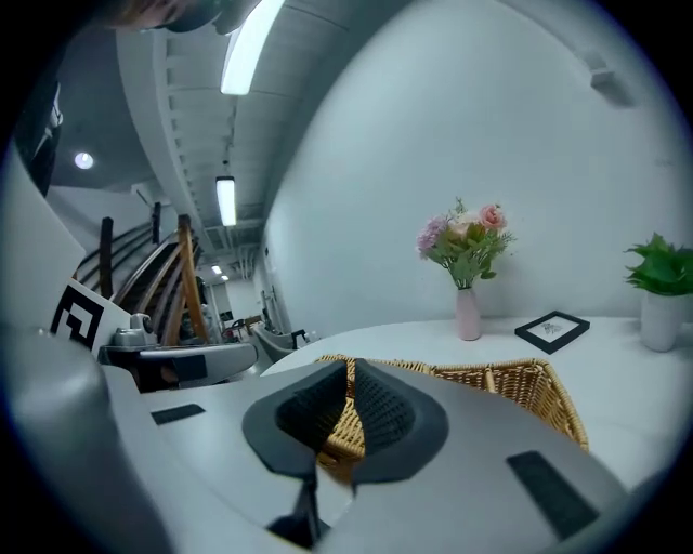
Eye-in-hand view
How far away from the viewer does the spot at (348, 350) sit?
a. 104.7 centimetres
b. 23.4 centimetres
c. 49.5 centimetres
c
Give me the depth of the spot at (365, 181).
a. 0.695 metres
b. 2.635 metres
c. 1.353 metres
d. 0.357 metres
a
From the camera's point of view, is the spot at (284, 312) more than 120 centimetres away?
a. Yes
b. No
a
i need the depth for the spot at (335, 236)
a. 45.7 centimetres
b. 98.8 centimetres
b
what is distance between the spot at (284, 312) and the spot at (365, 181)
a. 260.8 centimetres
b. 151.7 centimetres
a
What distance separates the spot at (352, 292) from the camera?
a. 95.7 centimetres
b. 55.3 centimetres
a
